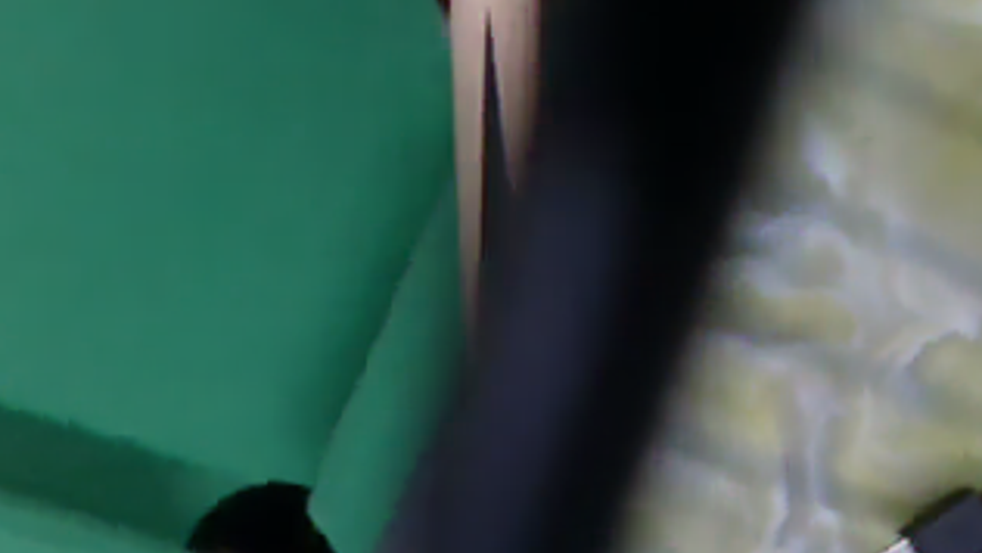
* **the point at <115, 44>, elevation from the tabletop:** 0 cm
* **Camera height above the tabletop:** 30 cm
